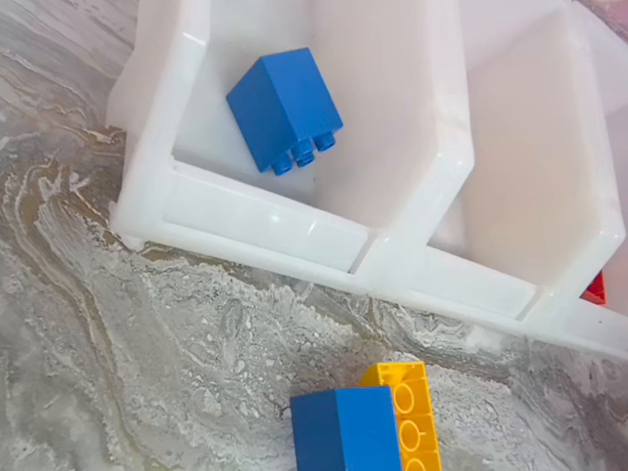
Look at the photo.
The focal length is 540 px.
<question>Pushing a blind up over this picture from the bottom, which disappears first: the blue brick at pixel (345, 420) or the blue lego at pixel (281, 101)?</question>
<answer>The blue brick</answer>
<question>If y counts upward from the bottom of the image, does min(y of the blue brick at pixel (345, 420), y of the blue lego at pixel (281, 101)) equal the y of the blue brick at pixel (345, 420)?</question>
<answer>Yes</answer>
